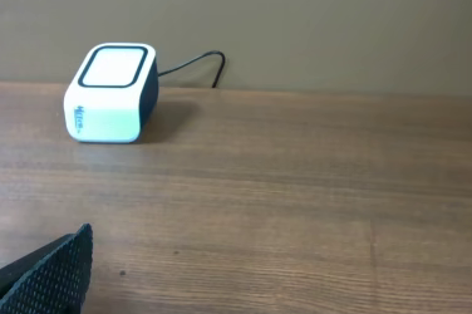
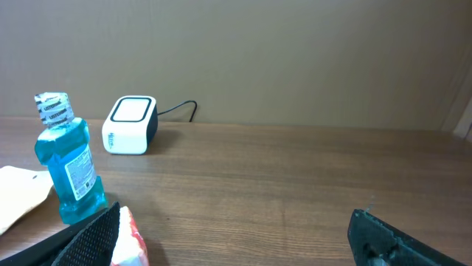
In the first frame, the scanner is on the left.
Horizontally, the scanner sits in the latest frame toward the left.
